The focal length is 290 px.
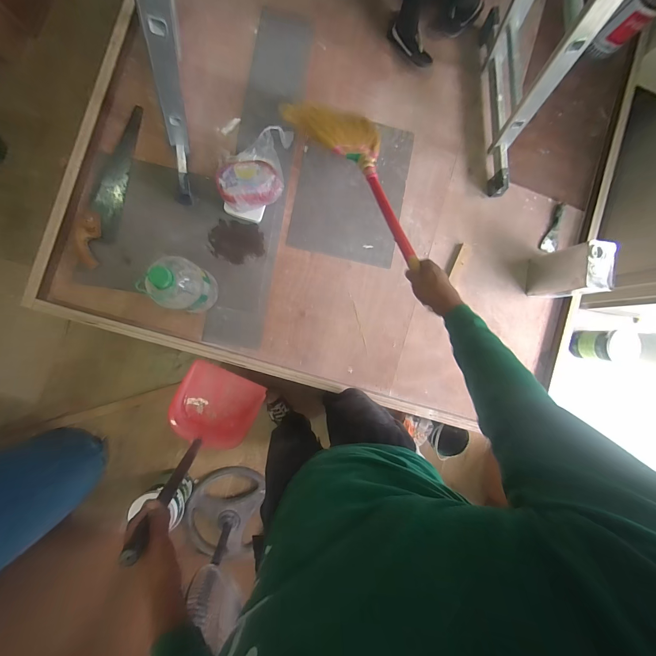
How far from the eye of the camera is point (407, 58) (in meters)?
1.128

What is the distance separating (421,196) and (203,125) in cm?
82.8

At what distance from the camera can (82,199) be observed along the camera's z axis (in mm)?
957

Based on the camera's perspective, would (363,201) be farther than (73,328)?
No

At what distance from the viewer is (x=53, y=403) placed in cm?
125.7

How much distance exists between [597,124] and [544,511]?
1.714 metres

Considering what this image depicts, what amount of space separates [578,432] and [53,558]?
1.581 metres

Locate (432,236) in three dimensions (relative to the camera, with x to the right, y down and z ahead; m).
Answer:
(0.408, -0.355, 1.126)

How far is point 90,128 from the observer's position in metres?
0.966

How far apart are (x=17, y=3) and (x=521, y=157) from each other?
2.298m

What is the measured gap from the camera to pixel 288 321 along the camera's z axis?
3.455 ft

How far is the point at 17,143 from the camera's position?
1301 mm

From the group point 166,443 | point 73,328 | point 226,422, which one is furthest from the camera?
point 166,443

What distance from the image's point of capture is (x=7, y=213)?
1311 mm

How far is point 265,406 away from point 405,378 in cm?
68.0

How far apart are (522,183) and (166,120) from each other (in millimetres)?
1344

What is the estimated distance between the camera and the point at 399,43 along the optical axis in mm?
1112

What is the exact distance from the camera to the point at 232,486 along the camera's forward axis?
1.363m

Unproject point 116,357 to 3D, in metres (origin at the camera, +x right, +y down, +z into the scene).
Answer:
(-0.953, 0.134, 1.301)

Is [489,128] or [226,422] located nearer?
[226,422]

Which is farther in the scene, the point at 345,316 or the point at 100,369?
the point at 100,369

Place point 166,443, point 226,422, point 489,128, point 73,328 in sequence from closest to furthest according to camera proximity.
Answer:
1. point 226,422
2. point 489,128
3. point 73,328
4. point 166,443

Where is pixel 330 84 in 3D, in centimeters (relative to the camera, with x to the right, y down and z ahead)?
(1.1, -96.5, 114.8)
